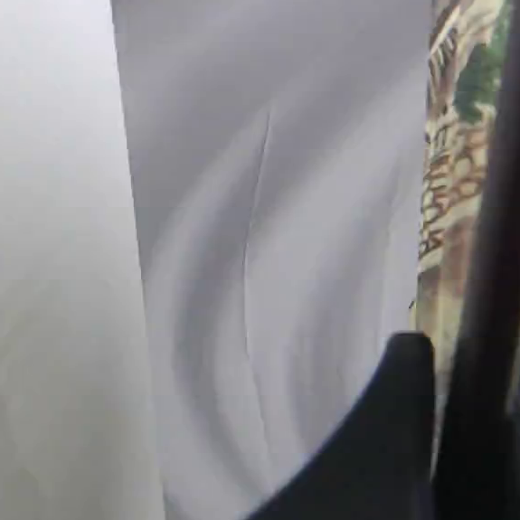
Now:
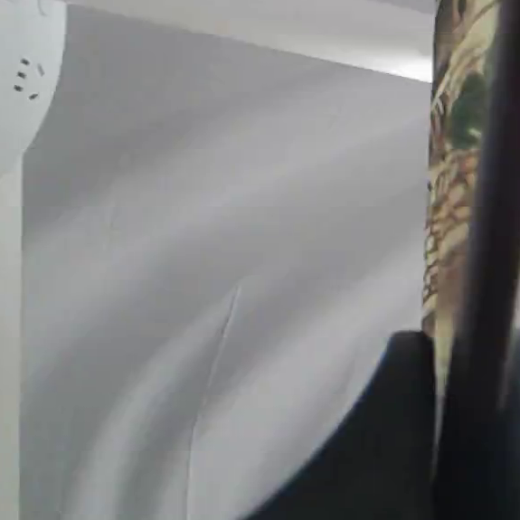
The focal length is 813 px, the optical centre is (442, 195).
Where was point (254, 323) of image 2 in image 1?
[292, 141]
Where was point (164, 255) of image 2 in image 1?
[188, 77]
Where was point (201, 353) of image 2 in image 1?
[241, 178]
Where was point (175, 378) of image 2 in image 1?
[218, 206]
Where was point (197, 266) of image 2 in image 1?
[225, 85]
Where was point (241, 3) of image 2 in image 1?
out of view
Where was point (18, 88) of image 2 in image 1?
out of view
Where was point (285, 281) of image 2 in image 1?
[319, 93]
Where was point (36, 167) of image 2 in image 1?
out of view
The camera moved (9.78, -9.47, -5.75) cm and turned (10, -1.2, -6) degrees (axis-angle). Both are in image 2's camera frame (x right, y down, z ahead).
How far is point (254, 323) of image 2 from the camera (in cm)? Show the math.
Same point in image 1: (292, 141)
Lens distortion: small
Without the rotation = (292, 141) rotated by (-10, 1.2, 6) degrees = (308, 268)
Disparity in y = 268 - 323 = -55 px
Pixels from centre = 268 - 195 = 73 px
Depth = (focal length * move down - pixels from centre * move ahead) / disparity = (813 * (-9.47) - 73 * (-5.75)) / (-55) = (-7699.11 - (-419.75)) / (-55) = -7279.36 / (-55) = 132.4 cm
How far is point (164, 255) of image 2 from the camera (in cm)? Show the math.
Same point in image 1: (188, 77)
Lens distortion: small
Without the rotation = (188, 77) rotated by (-10, 1.2, 6) degrees = (216, 195)
Disparity in y = 195 - 255 = -60 px
Pixels from centre = 195 - 195 = 0 px
Depth = (focal length * move down - pixels from centre * move ahead) / disparity = (813 * (-9.47) - 0 * (-5.75)) / (-60) = (-7699.11 - 0) / (-60) = -7699.11 / (-60) = 128.3 cm
